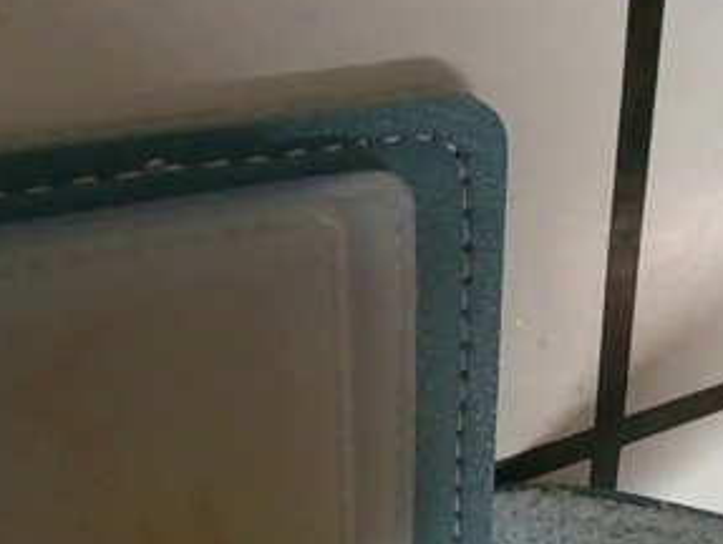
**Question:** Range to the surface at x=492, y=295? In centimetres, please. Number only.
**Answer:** 8.7

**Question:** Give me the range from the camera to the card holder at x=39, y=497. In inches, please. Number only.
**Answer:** 2.8

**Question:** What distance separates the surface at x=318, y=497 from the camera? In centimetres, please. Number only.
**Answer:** 8.3

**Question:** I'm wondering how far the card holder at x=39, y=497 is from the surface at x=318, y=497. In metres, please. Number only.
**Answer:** 0.023

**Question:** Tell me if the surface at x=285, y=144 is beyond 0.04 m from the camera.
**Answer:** Yep

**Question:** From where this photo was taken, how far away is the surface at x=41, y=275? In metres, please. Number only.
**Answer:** 0.067

